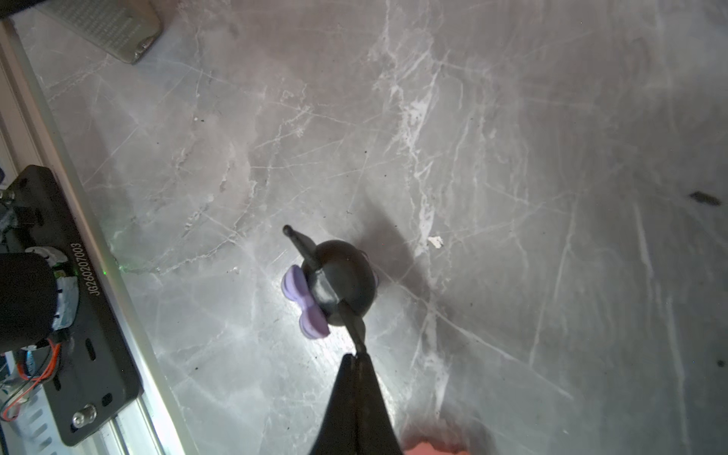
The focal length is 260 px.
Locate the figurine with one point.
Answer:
(338, 284)

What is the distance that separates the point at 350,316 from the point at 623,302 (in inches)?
5.00

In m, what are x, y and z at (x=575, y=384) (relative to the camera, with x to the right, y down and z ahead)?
(0.104, 0.073, 0.120)

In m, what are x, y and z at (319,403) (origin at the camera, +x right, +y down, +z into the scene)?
(-0.021, 0.100, 0.148)

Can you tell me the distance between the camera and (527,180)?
131 mm

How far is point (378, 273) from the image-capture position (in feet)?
0.478

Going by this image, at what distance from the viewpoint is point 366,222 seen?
0.149 metres

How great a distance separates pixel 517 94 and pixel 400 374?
153 millimetres

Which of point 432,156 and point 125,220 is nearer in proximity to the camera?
point 432,156

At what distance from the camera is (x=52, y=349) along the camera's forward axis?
7.22 inches

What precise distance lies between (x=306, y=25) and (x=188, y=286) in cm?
18.3

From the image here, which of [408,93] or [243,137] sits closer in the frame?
[408,93]

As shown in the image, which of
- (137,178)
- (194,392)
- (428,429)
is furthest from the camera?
(137,178)

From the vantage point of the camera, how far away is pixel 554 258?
0.126 meters

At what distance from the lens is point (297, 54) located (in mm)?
168

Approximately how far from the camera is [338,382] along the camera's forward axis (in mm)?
77

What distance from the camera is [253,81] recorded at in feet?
0.572

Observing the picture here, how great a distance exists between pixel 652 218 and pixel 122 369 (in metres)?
0.320

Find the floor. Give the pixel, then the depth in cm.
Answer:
(512, 158), 13.3 cm
